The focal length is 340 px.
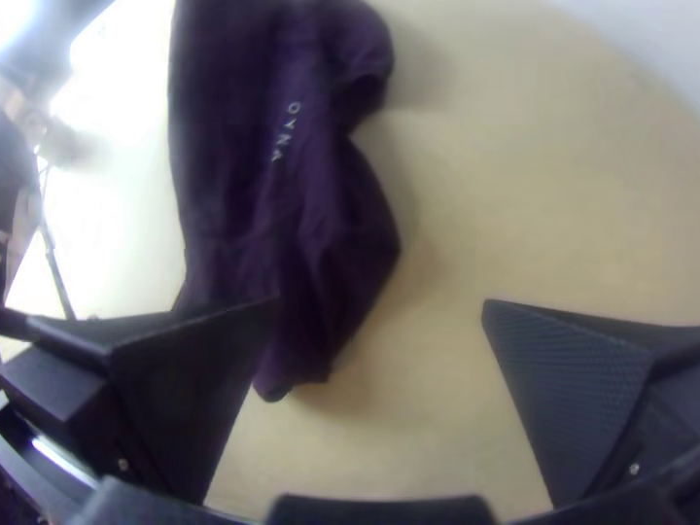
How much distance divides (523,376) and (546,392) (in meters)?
0.012

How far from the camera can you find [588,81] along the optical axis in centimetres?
28.1

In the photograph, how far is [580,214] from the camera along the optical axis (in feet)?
0.813

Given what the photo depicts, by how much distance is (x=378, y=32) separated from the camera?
292mm

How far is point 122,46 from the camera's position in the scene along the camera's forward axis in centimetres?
45.4

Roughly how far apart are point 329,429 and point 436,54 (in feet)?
1.281

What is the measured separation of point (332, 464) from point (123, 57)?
706 mm

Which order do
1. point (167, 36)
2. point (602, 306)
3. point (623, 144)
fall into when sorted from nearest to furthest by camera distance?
point (602, 306)
point (623, 144)
point (167, 36)

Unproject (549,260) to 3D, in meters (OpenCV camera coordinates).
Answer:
(0.166, 0.002, 0.244)

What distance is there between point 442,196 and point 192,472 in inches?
10.36

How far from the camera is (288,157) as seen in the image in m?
0.254

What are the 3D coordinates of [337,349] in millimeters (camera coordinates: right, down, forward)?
(-10, 67, 250)

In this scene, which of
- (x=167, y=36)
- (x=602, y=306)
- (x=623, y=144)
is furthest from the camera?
(x=167, y=36)

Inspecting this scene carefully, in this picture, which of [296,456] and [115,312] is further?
[115,312]

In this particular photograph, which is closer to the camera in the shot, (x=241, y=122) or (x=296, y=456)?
(x=296, y=456)

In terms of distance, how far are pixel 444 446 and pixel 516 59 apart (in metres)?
0.406

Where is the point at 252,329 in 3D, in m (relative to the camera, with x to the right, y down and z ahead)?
(-0.029, 0.020, 0.095)

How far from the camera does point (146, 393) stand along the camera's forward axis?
0.171ft

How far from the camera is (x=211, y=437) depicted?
0.238 ft

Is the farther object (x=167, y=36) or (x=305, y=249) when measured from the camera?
(x=167, y=36)

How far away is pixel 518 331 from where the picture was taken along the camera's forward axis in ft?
0.274

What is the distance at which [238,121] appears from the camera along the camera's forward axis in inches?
10.87

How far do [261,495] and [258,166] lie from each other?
0.282 meters
